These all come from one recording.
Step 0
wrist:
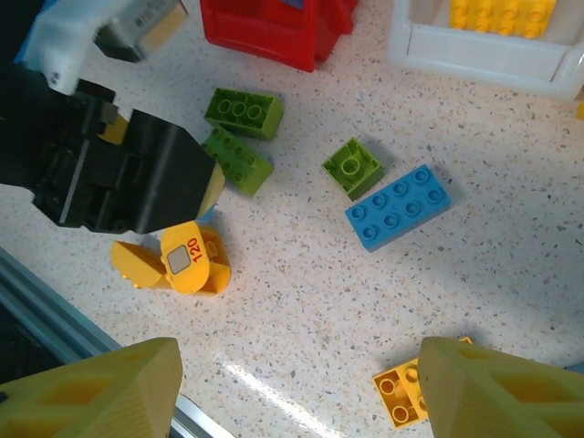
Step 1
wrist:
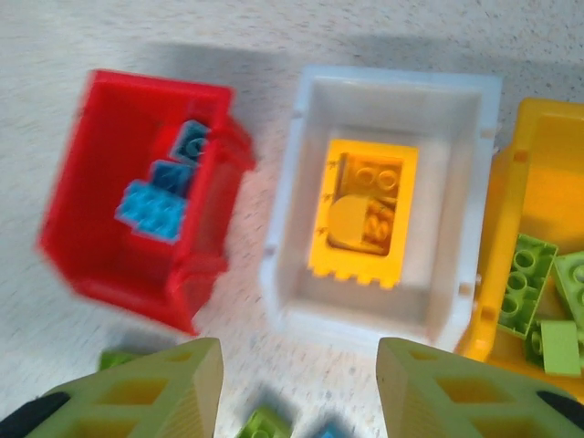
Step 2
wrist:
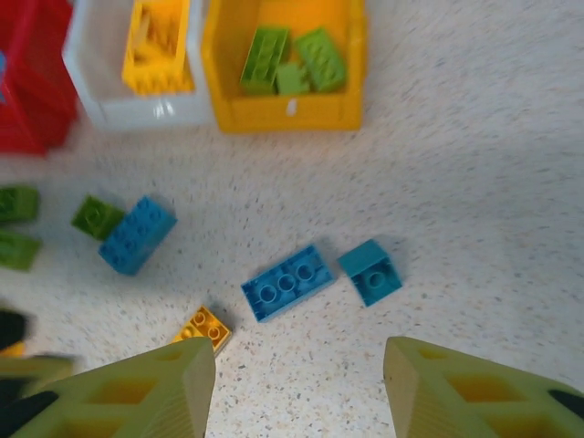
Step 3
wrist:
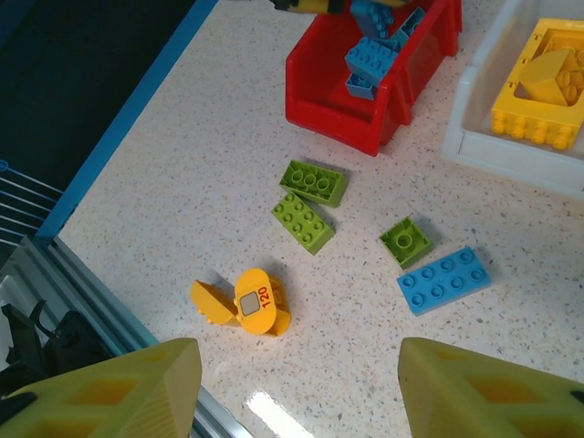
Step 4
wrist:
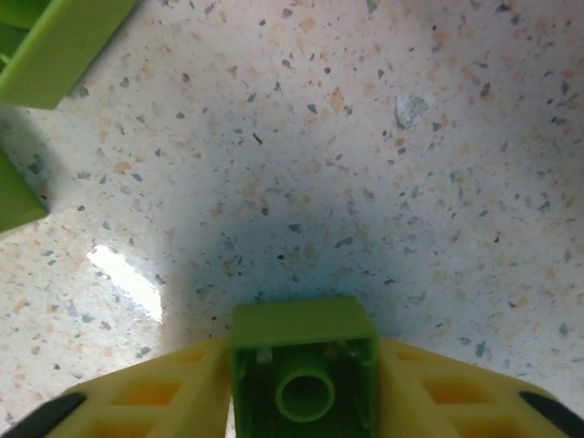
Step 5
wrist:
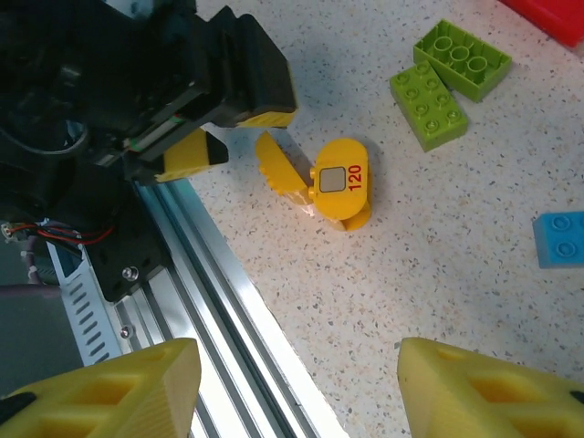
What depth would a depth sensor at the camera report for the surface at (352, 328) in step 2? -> 26.7 cm.
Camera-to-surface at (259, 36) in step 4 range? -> 8.1 cm.
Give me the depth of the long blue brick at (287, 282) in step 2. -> 26.8 cm.
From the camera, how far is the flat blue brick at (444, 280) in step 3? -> 28.1 cm.
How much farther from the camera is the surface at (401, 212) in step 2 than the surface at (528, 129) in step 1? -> 8.9 cm.
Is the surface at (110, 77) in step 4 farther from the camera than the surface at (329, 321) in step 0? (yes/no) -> No.
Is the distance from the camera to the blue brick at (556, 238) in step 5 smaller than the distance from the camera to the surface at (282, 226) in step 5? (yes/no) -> Yes.
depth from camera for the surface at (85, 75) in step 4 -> 8.0 cm.
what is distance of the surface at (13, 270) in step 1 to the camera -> 35.4 cm.
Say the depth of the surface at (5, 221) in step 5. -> 25.7 cm.
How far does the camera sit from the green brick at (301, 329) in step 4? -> 8.0 cm.
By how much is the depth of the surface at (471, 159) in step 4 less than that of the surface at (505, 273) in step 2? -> 16.5 cm.
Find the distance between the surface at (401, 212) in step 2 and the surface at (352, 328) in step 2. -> 9.8 cm.
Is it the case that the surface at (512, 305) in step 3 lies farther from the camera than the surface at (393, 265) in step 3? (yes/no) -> No.
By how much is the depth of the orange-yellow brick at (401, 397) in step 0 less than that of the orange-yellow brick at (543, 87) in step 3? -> 6.0 cm.
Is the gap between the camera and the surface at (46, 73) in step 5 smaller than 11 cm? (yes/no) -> No.
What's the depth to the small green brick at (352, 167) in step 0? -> 26.3 cm.
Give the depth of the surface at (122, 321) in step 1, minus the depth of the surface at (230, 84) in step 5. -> 15.1 cm.
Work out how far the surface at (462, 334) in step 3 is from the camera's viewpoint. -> 27.9 cm.
